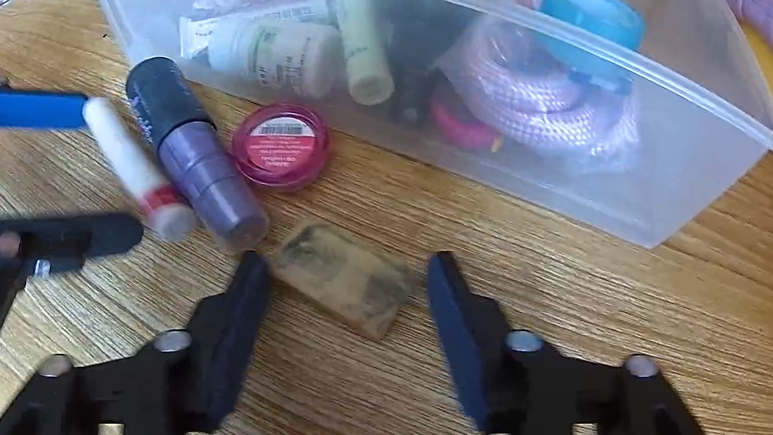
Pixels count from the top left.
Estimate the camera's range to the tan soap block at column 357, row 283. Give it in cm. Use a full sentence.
From the viewpoint of this photo, the tan soap block at column 357, row 283 is 11.7 centimetres away.
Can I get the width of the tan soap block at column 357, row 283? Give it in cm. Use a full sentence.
The span of the tan soap block at column 357, row 283 from edge to edge is 2.3 centimetres.
